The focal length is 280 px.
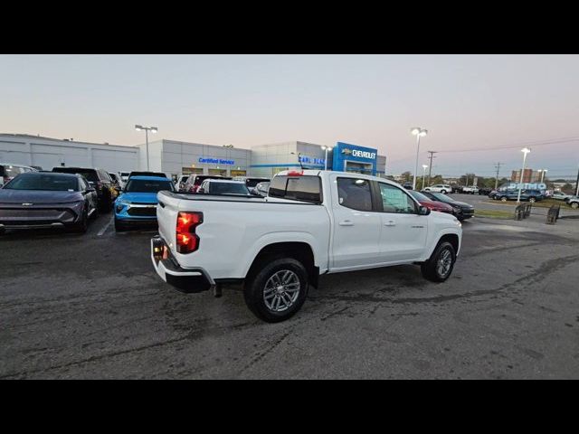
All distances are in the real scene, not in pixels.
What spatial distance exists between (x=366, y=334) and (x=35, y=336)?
3647mm

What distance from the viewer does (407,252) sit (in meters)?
4.89

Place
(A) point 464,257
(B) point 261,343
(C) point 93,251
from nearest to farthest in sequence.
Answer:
1. (B) point 261,343
2. (C) point 93,251
3. (A) point 464,257

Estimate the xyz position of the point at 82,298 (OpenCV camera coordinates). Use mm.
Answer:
(-2925, 1159, 4020)

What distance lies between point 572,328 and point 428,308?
1760 millimetres

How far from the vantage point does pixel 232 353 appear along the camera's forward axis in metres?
2.91

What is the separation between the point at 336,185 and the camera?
4141mm

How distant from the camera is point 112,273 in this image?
5.10m

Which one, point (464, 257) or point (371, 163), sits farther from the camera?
point (371, 163)

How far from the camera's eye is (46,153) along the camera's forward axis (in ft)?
147

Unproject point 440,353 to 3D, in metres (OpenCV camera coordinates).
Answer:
(1.61, 1.46, 3.03)

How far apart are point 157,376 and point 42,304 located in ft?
8.17

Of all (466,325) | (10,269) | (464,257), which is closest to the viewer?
(466,325)

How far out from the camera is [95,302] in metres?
3.93

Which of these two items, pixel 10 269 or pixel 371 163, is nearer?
pixel 10 269

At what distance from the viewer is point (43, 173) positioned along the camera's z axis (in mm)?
8172

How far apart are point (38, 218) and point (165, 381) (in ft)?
22.0

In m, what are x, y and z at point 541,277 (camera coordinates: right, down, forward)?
(5.44, 1.30, 6.13)

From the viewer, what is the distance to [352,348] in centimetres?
307

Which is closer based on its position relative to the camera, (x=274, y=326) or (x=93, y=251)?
(x=274, y=326)

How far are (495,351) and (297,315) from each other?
7.48ft

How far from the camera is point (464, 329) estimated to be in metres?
3.60

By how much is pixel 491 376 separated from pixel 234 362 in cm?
245
